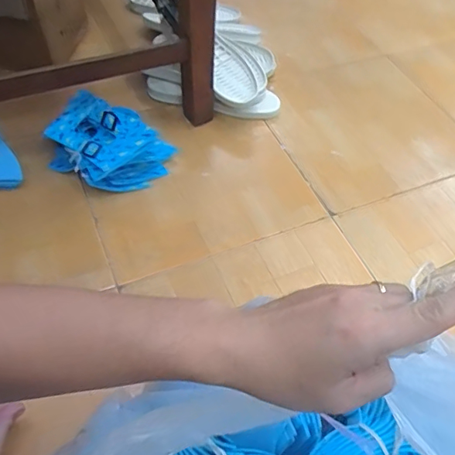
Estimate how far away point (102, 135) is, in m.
0.827
